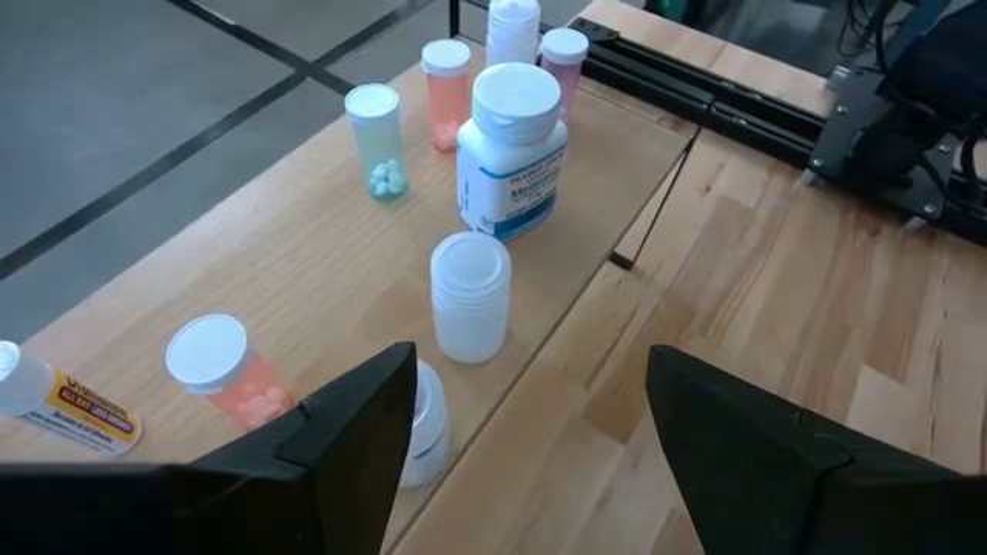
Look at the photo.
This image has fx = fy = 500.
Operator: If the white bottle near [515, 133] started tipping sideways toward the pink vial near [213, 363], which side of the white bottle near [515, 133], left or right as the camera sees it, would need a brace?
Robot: Left
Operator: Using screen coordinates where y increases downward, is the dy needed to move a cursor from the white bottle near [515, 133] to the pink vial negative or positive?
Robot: Positive
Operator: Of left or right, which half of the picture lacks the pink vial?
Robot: Right
